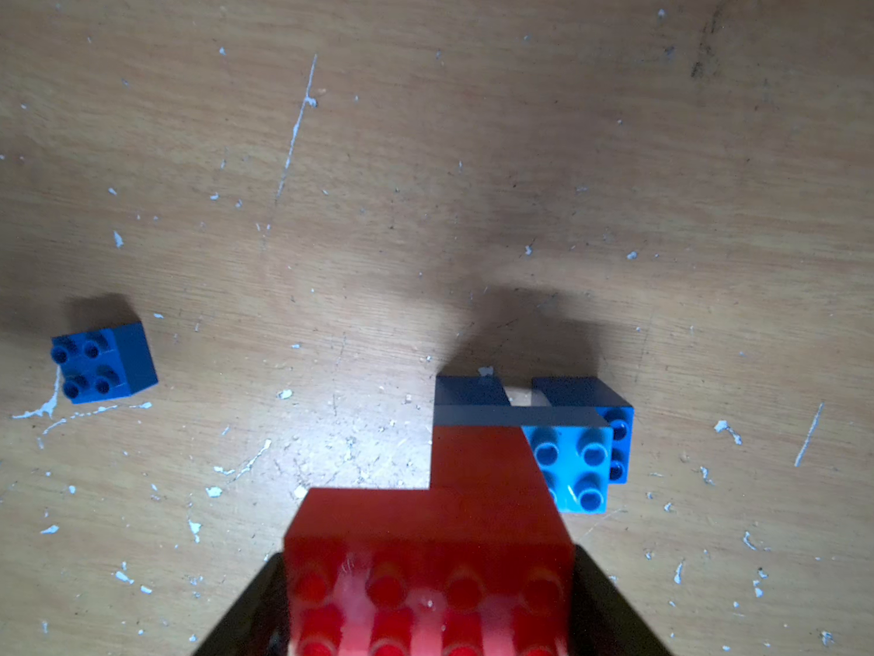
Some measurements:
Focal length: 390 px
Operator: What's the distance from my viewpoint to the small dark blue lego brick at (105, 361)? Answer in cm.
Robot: 18 cm.
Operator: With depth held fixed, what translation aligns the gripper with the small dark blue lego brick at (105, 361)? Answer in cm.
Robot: Left by 15 cm and up by 0 cm.
